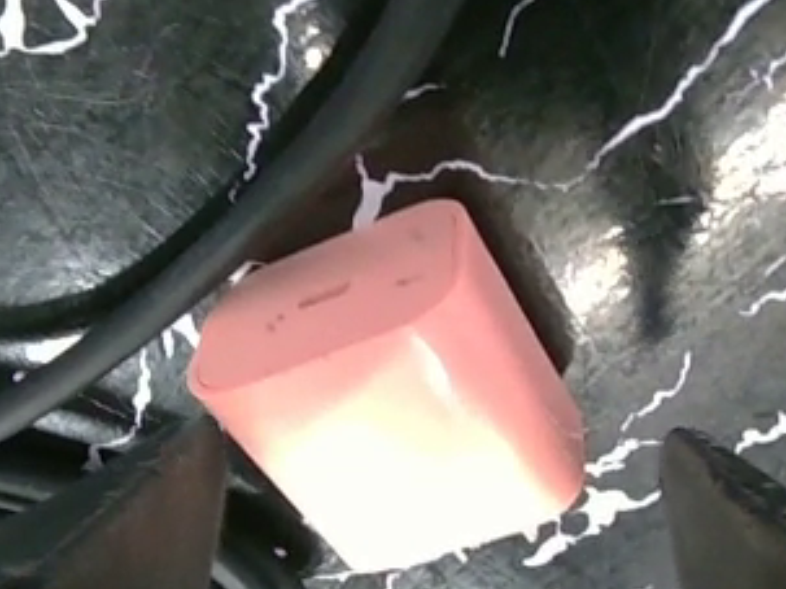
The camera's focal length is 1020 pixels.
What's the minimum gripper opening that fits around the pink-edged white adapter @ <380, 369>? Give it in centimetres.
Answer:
Roughly 4.1 cm.
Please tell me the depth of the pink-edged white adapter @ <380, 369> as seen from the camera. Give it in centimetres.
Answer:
The camera is 12.7 cm from the pink-edged white adapter @ <380, 369>.
